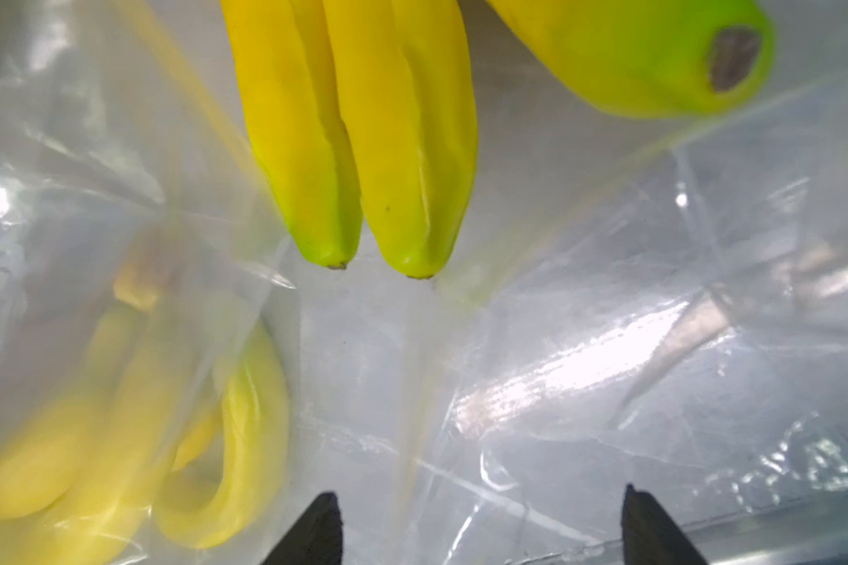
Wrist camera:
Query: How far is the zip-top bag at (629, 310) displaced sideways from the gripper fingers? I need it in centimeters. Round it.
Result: right 5
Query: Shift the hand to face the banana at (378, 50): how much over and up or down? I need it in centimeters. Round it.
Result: left 2; up 8
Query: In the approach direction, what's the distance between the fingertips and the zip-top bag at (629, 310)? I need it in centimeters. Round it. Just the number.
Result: 9
